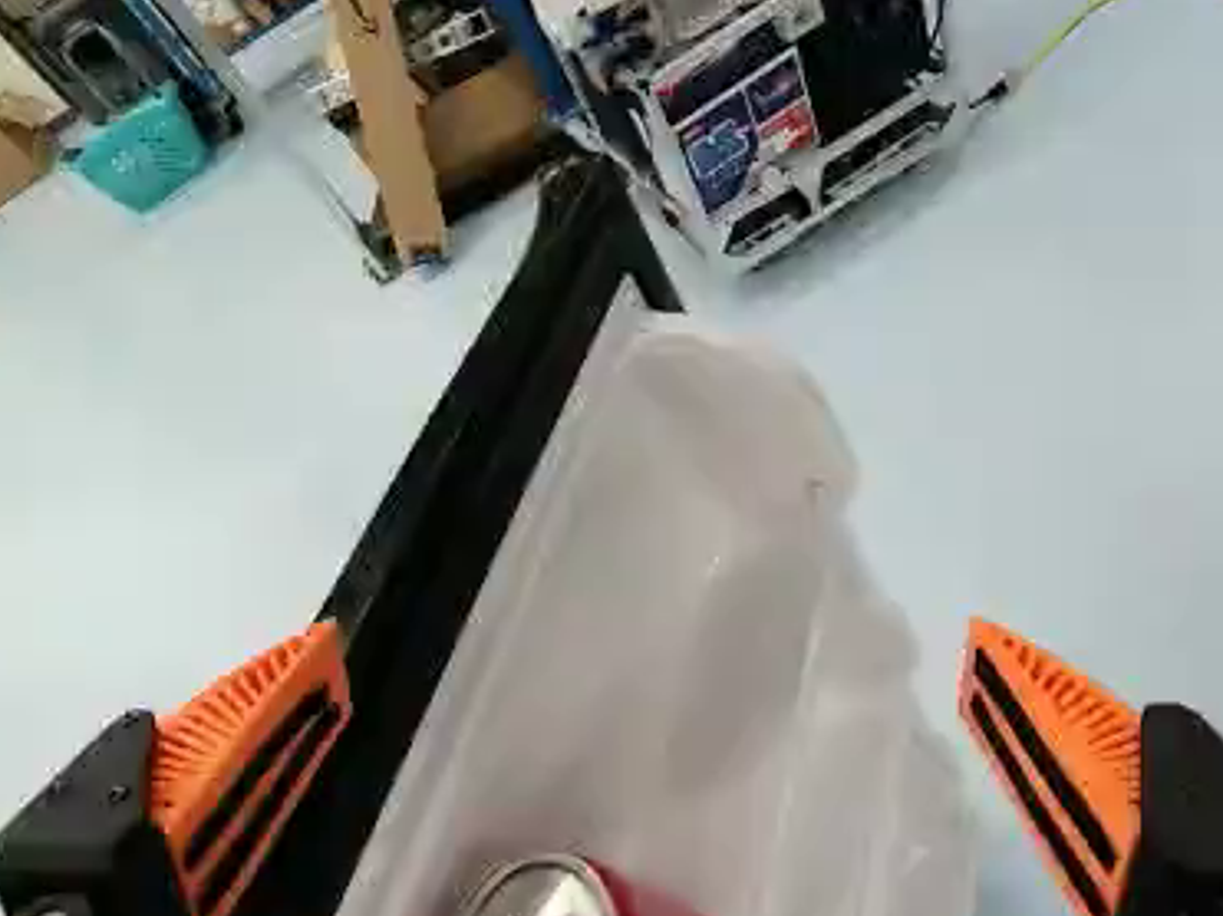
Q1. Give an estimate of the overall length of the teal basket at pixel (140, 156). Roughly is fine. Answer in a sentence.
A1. I'd say 0.5 metres.

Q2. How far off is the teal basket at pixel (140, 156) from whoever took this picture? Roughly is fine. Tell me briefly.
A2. Around 3.5 metres.

